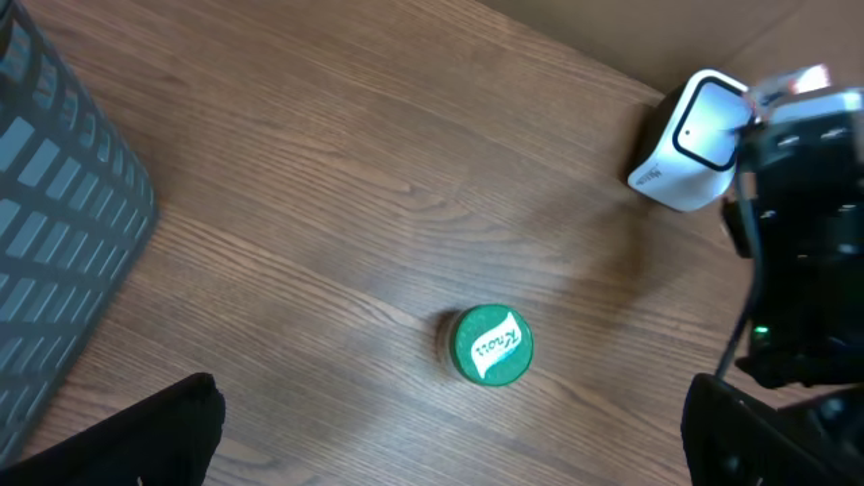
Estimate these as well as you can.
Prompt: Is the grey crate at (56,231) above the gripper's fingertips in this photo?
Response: Yes

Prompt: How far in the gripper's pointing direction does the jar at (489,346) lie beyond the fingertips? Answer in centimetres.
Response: 20.5 cm

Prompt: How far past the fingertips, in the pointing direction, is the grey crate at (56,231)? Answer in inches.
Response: 6.4 in

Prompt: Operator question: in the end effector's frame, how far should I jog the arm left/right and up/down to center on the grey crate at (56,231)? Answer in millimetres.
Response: Left by 223 mm; down by 34 mm

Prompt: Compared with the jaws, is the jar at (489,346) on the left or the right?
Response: Right

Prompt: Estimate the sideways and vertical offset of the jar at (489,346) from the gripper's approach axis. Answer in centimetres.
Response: Right by 4.5 cm; down by 15.2 cm

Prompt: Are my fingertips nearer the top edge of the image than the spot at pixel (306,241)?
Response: No

